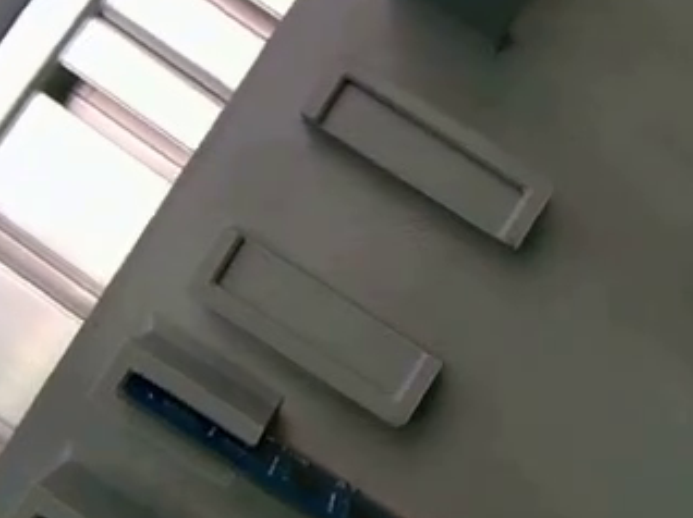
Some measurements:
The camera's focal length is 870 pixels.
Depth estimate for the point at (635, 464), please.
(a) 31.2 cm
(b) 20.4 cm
b
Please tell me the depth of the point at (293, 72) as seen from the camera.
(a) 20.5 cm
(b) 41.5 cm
a
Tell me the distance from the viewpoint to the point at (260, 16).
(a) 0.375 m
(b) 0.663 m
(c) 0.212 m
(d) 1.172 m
c
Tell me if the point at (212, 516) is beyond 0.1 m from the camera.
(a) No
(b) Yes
b
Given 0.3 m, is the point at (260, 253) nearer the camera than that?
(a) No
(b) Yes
b
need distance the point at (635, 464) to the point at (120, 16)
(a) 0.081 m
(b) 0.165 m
b
